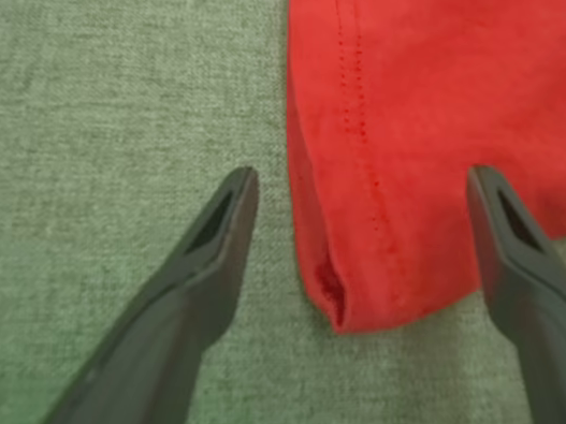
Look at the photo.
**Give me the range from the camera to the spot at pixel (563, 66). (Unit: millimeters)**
131 mm.

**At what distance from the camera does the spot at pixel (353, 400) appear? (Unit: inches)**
3.8 in.

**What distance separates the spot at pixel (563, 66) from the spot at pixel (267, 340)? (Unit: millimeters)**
104 mm.

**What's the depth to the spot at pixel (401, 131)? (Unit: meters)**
0.120 m.

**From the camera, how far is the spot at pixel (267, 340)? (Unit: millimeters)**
100 mm.

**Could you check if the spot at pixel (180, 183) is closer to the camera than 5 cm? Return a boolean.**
False

